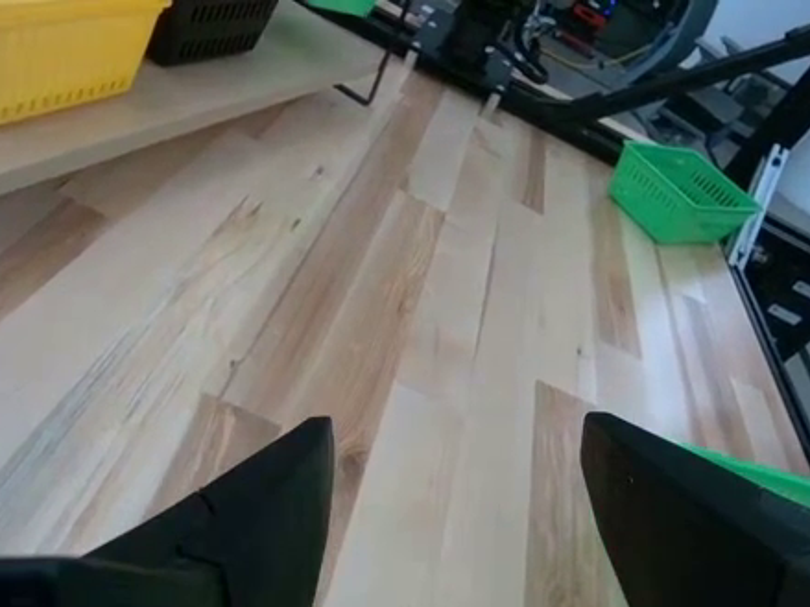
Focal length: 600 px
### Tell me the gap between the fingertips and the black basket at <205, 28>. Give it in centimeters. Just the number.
35.8

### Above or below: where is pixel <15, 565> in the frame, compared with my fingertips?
below

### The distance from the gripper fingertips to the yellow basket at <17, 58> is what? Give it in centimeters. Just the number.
26.4

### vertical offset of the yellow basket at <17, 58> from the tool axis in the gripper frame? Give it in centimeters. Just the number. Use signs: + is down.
-8.2

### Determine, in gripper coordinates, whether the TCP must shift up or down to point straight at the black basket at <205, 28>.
up

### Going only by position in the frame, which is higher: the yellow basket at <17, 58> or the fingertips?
the yellow basket at <17, 58>

